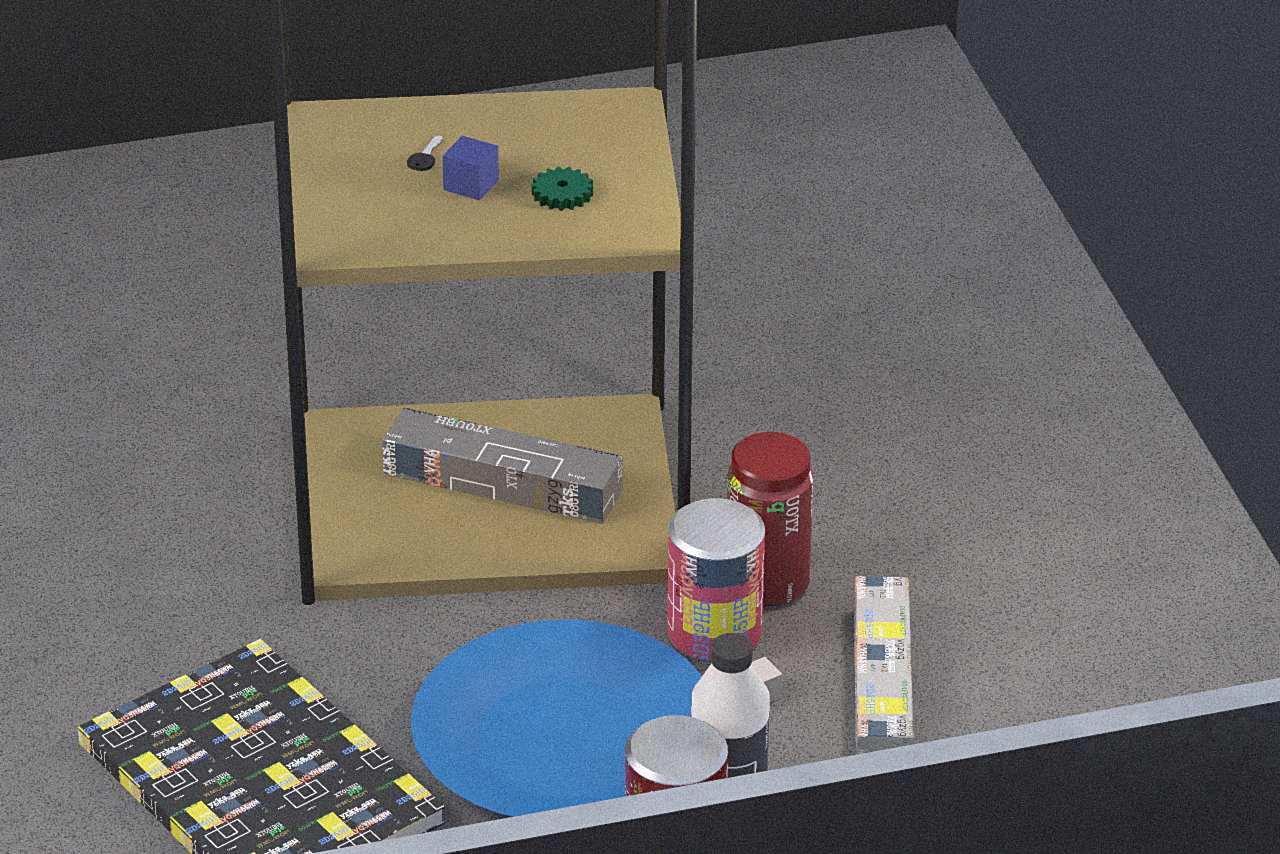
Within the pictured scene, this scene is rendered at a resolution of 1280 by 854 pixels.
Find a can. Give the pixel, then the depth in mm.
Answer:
(714, 575), 3225 mm

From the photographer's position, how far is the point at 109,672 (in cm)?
327.1

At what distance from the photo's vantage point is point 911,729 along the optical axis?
3.166m

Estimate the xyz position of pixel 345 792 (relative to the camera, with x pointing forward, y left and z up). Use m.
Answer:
(3.138, 0.219, -0.271)

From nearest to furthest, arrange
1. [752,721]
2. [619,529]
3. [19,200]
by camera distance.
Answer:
[752,721], [619,529], [19,200]

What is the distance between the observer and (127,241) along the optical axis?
146.94 inches

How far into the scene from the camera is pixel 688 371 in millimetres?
3227

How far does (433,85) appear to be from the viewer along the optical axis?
12.827 feet

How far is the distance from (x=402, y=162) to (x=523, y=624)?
0.370 meters

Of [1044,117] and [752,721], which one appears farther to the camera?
[1044,117]

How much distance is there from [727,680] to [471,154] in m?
0.463

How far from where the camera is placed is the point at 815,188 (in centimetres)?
380.2

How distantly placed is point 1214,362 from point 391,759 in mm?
1966

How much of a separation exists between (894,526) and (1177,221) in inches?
71.13

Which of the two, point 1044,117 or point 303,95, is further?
point 1044,117

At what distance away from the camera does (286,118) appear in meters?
3.061

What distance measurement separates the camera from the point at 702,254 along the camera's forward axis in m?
3.719

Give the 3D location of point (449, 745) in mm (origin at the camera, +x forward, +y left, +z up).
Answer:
(3187, 144, -240)

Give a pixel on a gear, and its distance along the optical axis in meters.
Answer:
[562, 188], 3.218 meters
